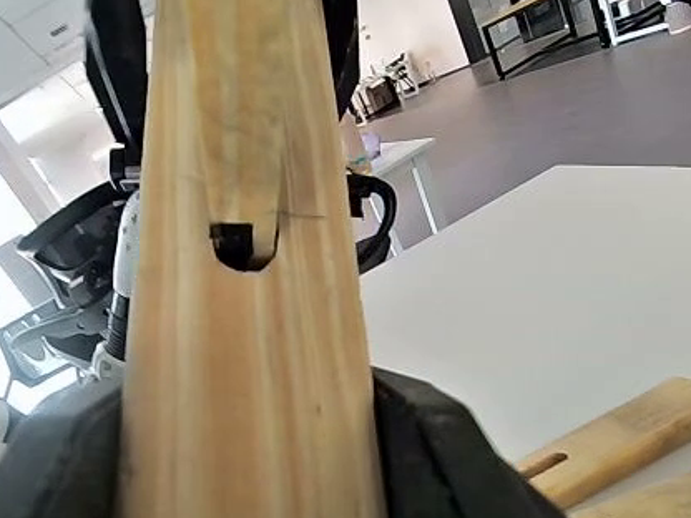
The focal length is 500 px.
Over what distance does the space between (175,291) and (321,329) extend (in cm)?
2.4

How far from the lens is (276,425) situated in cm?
7.0

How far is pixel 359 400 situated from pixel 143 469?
3.4cm

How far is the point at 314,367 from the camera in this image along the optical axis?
76 millimetres

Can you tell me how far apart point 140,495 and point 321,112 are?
2.82 inches

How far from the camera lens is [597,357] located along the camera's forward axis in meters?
0.421

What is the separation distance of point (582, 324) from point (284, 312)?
17.57 inches

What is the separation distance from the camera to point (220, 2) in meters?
0.091

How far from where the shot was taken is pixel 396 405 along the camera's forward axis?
7.5cm

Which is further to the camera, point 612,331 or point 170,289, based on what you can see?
point 612,331

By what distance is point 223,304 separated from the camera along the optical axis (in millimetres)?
76

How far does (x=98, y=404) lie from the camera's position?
67 mm

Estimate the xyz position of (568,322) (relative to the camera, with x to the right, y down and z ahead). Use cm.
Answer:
(19.4, 5.9, 47.9)

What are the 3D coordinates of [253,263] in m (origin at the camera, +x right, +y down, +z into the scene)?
(-0.015, 0.001, 0.083)

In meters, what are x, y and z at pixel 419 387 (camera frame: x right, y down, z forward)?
(0.012, 0.020, 0.080)

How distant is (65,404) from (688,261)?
53.2 centimetres

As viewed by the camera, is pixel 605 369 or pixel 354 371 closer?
pixel 354 371

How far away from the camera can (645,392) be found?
340 mm

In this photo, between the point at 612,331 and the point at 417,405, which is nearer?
the point at 417,405

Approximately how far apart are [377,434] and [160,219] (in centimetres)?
5.0

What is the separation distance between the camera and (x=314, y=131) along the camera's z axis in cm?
9.3
